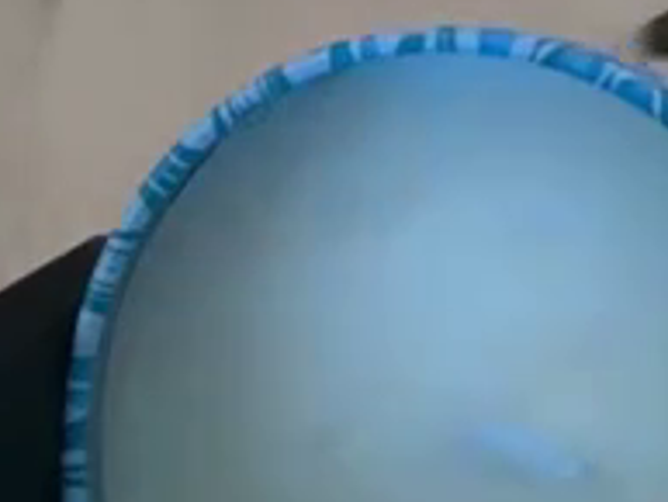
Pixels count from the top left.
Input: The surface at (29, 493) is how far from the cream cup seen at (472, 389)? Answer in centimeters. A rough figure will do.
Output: 3
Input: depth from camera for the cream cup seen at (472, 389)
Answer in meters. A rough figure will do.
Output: 0.09
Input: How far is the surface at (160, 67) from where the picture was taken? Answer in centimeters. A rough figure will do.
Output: 34
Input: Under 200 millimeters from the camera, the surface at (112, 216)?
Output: Nope.
